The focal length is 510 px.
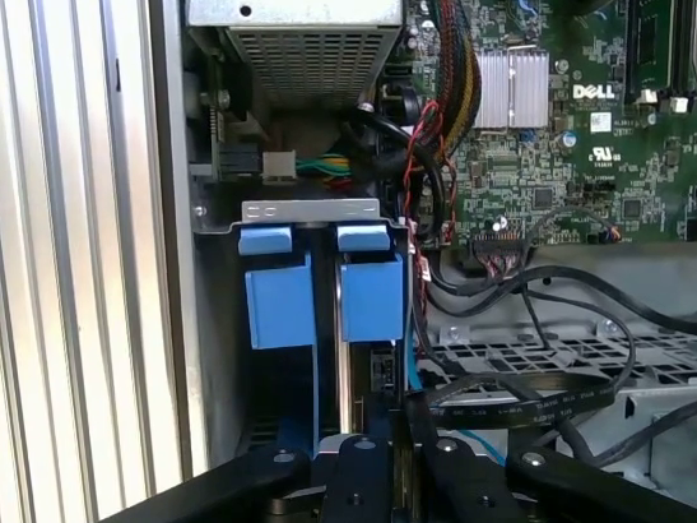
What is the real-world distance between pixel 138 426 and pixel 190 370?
20.1 centimetres

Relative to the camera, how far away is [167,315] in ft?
1.02

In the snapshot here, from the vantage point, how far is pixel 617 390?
238 millimetres

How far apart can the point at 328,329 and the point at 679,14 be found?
0.28m

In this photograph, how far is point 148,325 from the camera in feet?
1.02

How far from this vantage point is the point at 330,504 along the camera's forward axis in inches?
3.34

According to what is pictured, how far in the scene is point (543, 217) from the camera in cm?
30.7

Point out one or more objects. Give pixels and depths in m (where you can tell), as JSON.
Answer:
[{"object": "flat black disk wire", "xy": [520, 393]}, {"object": "perforated cage", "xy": [546, 355], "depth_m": 0.294}]

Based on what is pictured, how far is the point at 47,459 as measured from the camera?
31.5cm

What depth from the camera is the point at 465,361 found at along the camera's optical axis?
288mm

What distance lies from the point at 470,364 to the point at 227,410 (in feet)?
0.47

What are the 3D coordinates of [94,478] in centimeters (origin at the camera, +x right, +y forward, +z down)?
(-16.1, 32.0, 13.8)

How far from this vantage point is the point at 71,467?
0.32m

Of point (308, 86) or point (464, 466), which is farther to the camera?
point (308, 86)

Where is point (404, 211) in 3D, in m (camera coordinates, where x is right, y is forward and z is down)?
(0.029, 0.257, -0.026)

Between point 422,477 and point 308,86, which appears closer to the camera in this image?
point 422,477

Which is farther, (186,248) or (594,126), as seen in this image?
(594,126)

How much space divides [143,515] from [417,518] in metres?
0.05
